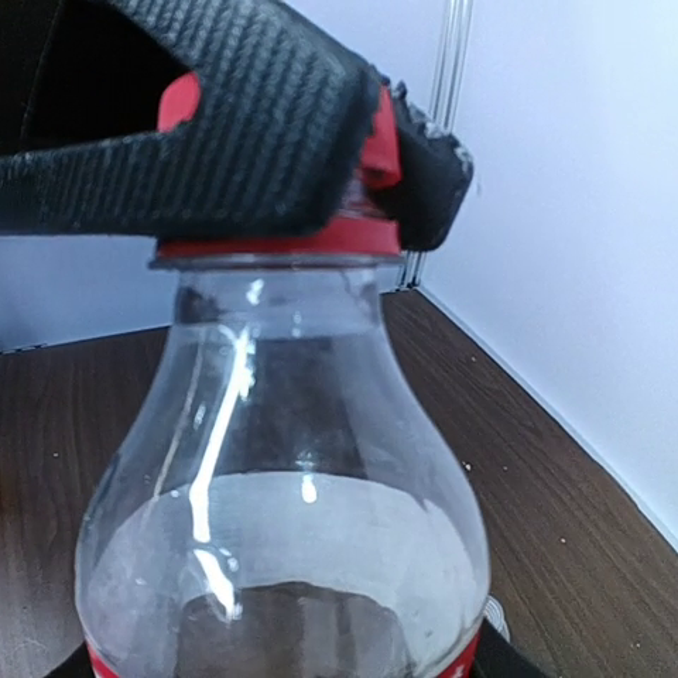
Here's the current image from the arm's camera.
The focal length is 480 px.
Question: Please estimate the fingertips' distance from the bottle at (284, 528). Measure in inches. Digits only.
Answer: 1.9

